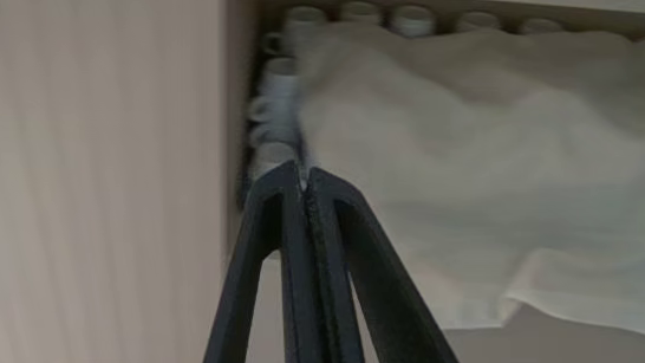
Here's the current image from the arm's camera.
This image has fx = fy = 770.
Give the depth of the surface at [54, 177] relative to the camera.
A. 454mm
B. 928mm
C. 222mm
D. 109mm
B.
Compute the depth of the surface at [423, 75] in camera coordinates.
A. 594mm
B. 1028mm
B.
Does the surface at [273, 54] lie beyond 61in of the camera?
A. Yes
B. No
B.
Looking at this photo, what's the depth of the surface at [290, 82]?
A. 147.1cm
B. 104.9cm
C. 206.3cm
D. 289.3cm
B.
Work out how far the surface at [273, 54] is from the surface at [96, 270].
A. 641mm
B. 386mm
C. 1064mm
B.
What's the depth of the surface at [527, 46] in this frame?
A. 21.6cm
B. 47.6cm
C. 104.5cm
C.
